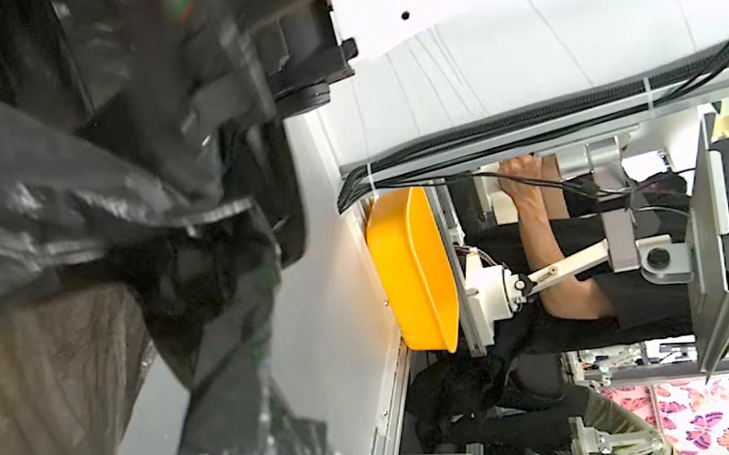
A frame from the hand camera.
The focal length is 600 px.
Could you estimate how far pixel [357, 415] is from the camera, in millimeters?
733 mm, roughly.

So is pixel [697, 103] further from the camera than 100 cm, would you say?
no

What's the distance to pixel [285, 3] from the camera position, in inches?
It's roughly 7.4 in from the lens.

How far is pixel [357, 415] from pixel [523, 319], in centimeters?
My estimate is 93.2 cm.

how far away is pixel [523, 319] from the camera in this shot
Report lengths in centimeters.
Pixel [523, 319] sits about 159.3 cm away.

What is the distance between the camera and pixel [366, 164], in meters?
About 0.861 m.

